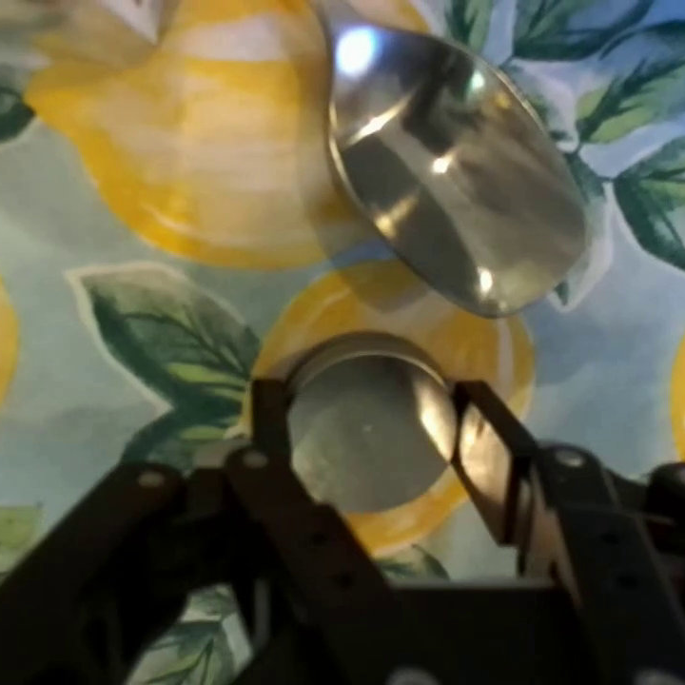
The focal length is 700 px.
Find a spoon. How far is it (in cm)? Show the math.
Location: (450, 167)
Edge pixels: (357, 207), (509, 81)
Span in the image = √((509 − 357)² + (207 − 81)²) = 197 px
Actual span ≈ 3.6 cm
Depth = focal length × actual span / span in the image = 700 × 3.6 / 197 = 12.8 cm
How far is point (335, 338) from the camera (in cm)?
16.5
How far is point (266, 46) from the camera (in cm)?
14.5
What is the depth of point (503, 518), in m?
0.138
